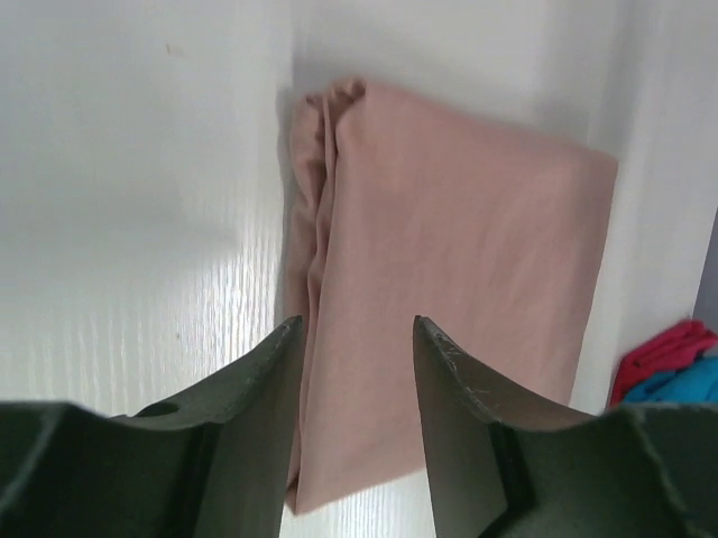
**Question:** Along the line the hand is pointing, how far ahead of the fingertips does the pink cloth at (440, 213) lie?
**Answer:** around 9.2 cm

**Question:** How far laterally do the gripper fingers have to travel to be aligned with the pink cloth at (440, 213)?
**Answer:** right 4.5 cm

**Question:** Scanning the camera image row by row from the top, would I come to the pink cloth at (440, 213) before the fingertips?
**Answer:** yes

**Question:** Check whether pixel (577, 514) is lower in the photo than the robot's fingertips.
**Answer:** yes

